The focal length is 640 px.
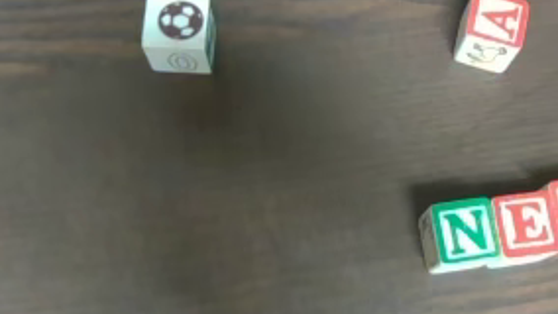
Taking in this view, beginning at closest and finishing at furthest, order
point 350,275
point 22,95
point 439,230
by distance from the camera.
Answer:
1. point 439,230
2. point 350,275
3. point 22,95

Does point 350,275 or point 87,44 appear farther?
point 87,44

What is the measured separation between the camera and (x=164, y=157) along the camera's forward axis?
332 mm

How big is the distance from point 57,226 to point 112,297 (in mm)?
44

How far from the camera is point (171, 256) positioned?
0.316 metres

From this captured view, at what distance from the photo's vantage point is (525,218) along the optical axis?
28.7 centimetres

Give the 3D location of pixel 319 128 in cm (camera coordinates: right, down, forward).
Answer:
(2.2, -1.5, 33.5)

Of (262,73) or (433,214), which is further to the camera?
(262,73)

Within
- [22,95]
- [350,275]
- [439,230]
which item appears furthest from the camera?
[22,95]

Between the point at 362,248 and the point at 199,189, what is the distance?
86 millimetres

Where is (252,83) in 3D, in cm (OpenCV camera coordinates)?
(-1.3, -3.9, 34.3)

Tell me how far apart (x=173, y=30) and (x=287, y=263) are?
12.5cm

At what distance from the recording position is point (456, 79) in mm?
342

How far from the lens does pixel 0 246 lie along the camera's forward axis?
1.049 ft

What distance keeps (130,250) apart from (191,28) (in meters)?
0.110

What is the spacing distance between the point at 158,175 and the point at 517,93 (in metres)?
0.195

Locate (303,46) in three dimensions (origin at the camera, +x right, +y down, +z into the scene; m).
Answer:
(0.014, -0.060, 0.350)

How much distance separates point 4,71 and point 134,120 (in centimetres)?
7.1

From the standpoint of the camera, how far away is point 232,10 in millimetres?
357

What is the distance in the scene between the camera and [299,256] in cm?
31.4

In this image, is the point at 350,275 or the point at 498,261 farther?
the point at 350,275

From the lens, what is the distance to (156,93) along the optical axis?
342mm

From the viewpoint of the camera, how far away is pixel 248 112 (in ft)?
1.110
